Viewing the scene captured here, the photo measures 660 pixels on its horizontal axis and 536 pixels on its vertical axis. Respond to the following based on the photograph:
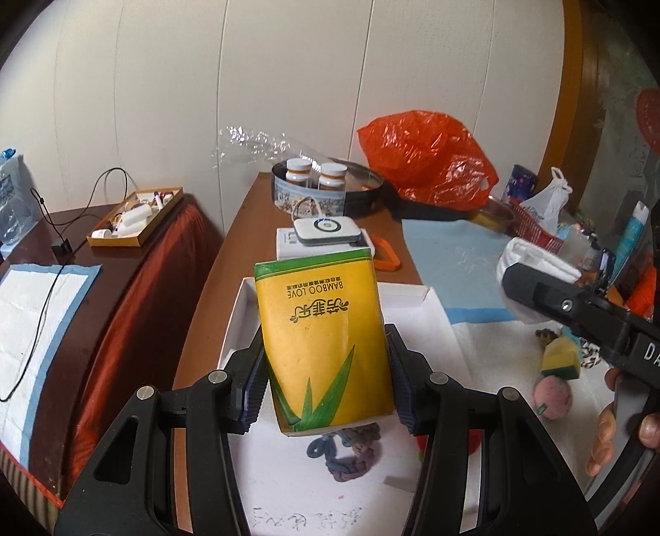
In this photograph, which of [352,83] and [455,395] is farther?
[352,83]

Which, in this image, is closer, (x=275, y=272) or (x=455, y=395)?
(x=455, y=395)

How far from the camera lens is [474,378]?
0.262m

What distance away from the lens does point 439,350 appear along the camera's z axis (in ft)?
0.931

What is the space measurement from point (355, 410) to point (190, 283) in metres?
0.680

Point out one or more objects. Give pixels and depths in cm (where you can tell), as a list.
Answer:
- pink plush fruit (553, 398)
- shallow white box (243, 313): 29.5 cm
- yellow tissue pack (324, 346): 9.0 cm

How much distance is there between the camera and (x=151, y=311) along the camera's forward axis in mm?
434

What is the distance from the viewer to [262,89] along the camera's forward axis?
0.541 metres

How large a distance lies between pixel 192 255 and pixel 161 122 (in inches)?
16.93

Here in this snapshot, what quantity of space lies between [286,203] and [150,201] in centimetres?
45.9

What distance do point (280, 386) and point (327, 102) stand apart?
0.700m

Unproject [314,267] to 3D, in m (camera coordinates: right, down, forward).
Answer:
(-0.005, -0.001, 0.099)

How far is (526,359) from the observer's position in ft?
0.929

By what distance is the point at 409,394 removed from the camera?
2.72 inches

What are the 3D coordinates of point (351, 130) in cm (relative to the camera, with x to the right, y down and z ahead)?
(6.8, -39.1, 63.8)

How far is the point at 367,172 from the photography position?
0.598 metres

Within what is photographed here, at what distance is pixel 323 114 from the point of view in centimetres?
60.2

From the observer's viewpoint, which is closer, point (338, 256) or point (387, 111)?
point (338, 256)
